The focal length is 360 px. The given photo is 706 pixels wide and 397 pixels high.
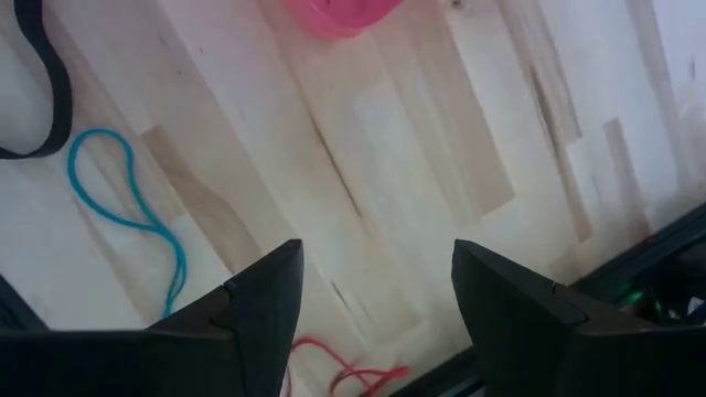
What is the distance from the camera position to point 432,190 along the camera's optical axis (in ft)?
0.724

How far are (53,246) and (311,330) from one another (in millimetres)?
148

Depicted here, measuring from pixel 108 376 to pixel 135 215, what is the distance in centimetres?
18.3

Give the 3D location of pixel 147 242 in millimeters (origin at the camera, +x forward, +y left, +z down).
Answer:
(195, 111, 24)

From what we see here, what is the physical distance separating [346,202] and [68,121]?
147 millimetres

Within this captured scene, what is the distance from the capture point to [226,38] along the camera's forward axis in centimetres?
18.3

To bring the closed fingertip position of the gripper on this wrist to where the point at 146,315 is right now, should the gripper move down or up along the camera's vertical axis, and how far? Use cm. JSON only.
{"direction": "down", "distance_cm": 4.9}

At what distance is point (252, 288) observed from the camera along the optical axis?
0.072 meters

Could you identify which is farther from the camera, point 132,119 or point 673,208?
point 673,208

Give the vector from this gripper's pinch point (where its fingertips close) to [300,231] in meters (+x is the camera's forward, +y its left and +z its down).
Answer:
(0.101, 0.040, 0.001)

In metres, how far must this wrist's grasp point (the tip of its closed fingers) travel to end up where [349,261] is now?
0.113

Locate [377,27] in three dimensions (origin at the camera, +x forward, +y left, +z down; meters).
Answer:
(0.196, -0.015, -0.094)

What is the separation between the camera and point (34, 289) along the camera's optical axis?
0.619 ft

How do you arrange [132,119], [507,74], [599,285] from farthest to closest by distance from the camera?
[599,285], [507,74], [132,119]

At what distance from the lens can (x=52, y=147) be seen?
17.5 cm

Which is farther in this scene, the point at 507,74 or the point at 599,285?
the point at 599,285

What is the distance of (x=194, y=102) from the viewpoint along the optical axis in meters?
0.186

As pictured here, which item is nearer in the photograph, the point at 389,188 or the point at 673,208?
the point at 389,188

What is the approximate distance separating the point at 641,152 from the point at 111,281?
0.344 m

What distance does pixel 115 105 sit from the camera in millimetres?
179

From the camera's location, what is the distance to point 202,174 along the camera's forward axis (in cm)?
19.4

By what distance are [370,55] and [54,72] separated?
15.5 cm

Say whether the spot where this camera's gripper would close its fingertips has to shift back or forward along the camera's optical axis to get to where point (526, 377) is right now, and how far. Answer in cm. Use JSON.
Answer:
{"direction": "back", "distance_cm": 3.8}

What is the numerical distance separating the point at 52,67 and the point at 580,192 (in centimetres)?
31.1

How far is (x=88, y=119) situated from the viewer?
0.178 metres

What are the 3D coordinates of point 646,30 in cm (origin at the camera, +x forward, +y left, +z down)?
(22.7, -18.9, -10.7)

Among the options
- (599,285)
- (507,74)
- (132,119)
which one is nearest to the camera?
(132,119)
